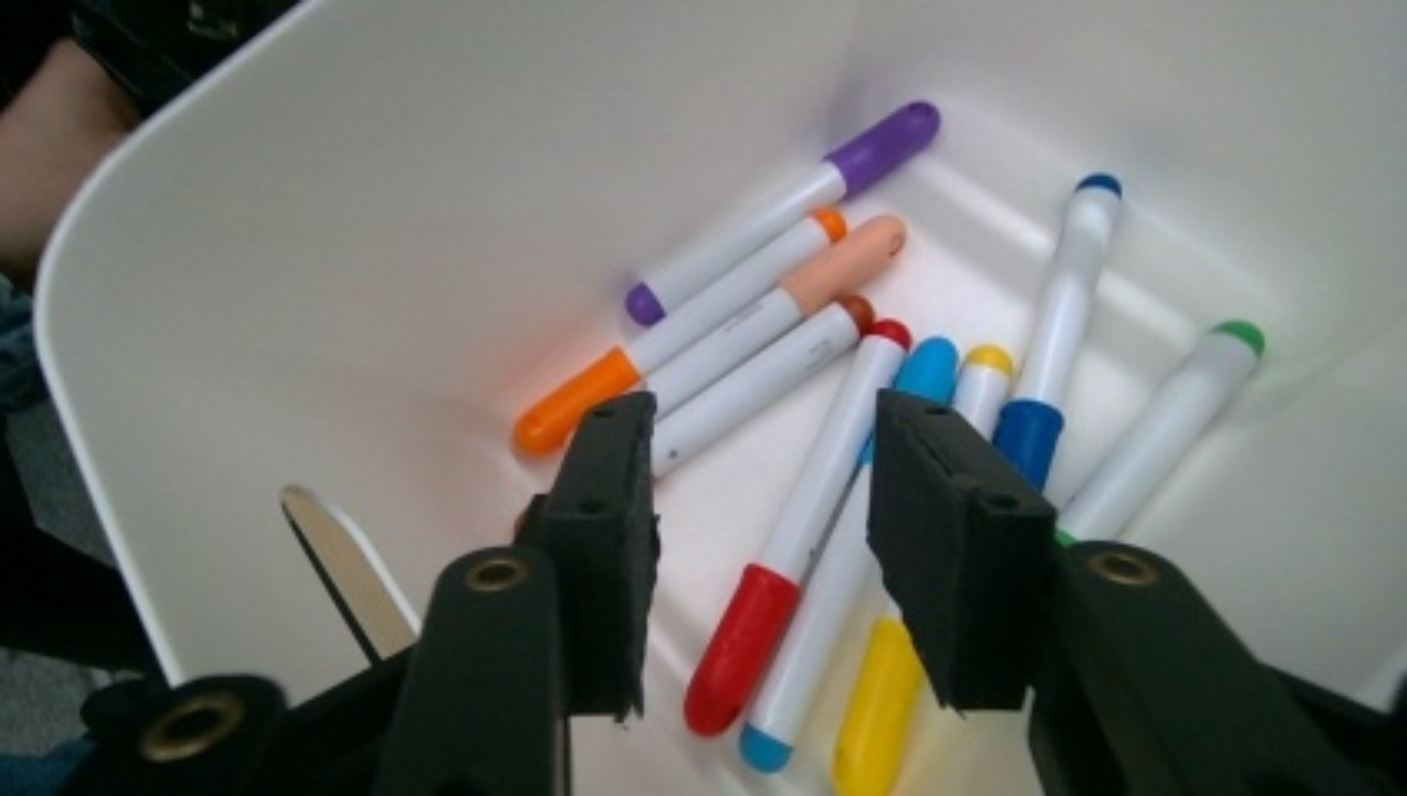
the red cap at x=764, y=601 real width ... 1.6 cm
depth reading for the purple-capped marker at x=887, y=144 ... 25.2 cm
range to the red cap at x=764, y=601 ... 20.0 cm
longest side of the red cap at x=764, y=601 ... 4.7 cm
the white bin depth (from camera) ... 17.0 cm
